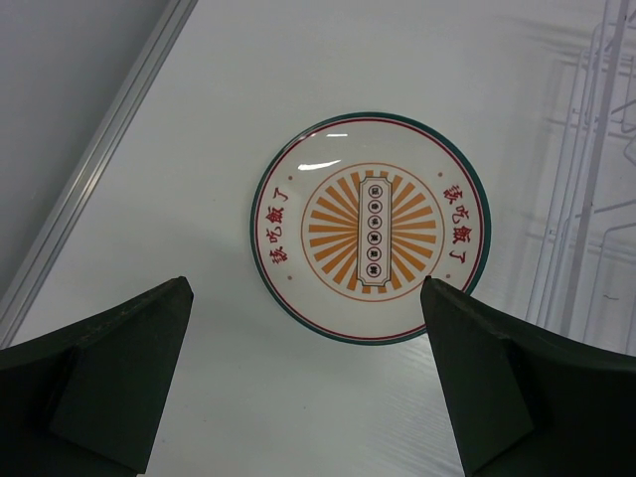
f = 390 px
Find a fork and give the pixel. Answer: fork not visible
